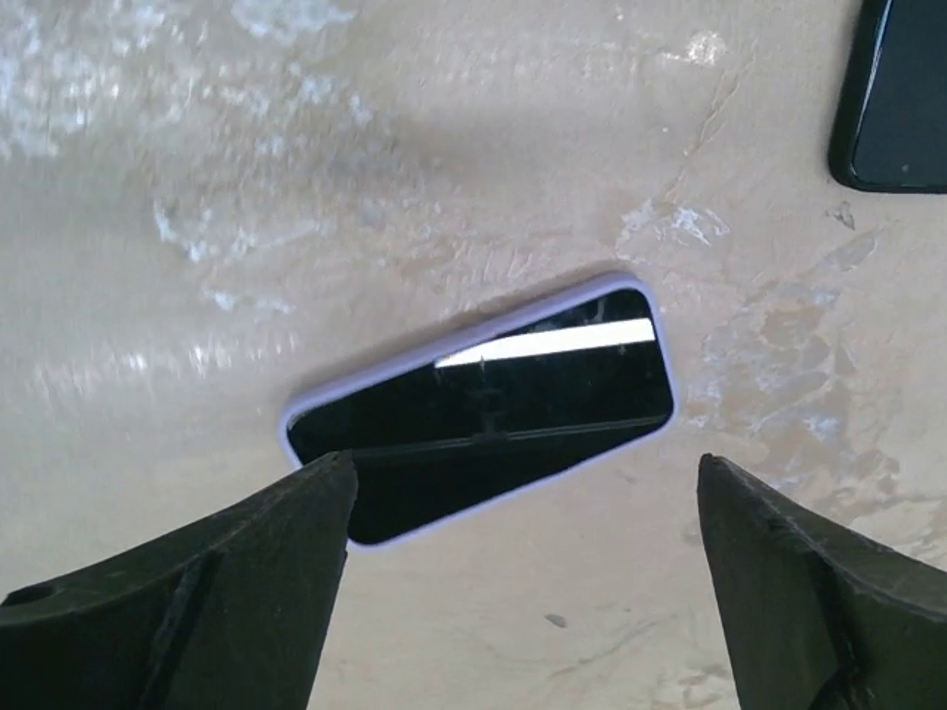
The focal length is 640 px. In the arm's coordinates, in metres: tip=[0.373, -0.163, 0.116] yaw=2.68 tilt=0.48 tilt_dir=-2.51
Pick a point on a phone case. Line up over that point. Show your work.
Phone case: pixel (673, 382)
Where the gripper would land: (470, 313)
Error right in the picture ≈ 0.085 m
Error up in the picture ≈ -0.037 m
Picture right, in the arm's axes = (cos(yaw), sin(yaw)) = (cos(2.68), sin(2.68)) = (-0.895, 0.445)
Picture up, in the arm's axes = (-sin(yaw), cos(yaw)) = (-0.445, -0.895)
Move = error right * picture right + error up * picture up = 0.085 * (-0.895, 0.445) + (-0.037) * (-0.445, -0.895) = (-0.060, 0.071) m
New position = tip + move = (0.373, -0.163) + (-0.060, 0.071) = (0.313, -0.092) m
Length of the move = sqrt((-0.060)^2 + 0.071^2) = 0.093 m
Already lined up (within 0.02 m)? 0.093 >= 0.02, so no
